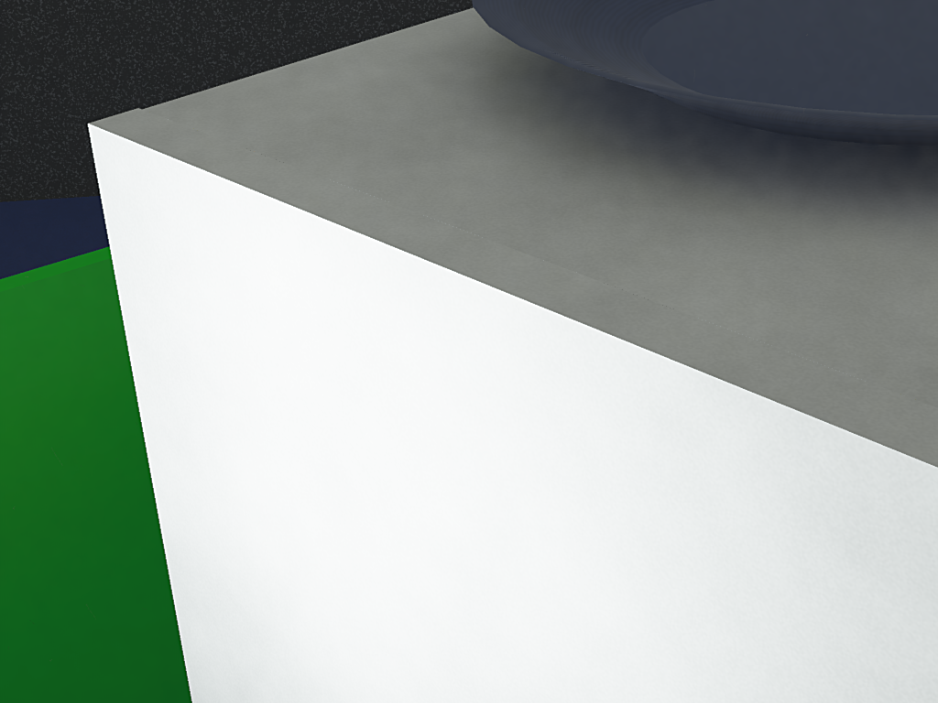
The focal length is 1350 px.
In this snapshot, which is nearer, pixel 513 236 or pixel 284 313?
pixel 513 236

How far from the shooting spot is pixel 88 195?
328.5 centimetres

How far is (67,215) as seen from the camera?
3188 mm

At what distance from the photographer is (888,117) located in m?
0.29

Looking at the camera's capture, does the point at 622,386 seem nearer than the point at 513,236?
Yes

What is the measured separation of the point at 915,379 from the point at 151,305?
8.77 inches

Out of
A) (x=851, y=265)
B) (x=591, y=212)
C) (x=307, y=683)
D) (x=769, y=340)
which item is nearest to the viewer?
(x=769, y=340)

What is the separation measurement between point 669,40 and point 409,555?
17.7 cm

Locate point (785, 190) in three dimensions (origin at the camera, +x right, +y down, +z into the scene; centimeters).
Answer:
(7.3, -3.7, 31.3)

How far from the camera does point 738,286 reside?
271 mm

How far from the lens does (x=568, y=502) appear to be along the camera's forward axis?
0.926ft

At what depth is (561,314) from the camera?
10.33 inches

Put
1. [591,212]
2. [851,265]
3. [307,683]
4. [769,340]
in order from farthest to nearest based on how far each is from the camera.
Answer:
[307,683], [591,212], [851,265], [769,340]

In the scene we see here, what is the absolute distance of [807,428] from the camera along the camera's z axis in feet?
0.75

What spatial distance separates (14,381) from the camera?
99.5cm

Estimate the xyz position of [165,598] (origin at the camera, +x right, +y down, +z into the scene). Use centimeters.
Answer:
(-26.1, 21.2, 116.0)

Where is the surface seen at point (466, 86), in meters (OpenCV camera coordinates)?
(-0.001, -0.076, 0.387)

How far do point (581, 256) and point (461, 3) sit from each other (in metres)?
2.96

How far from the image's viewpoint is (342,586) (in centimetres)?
36.5

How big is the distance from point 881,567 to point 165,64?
3.10 metres

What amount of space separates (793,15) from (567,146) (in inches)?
4.94

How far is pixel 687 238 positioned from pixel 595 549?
0.07 m
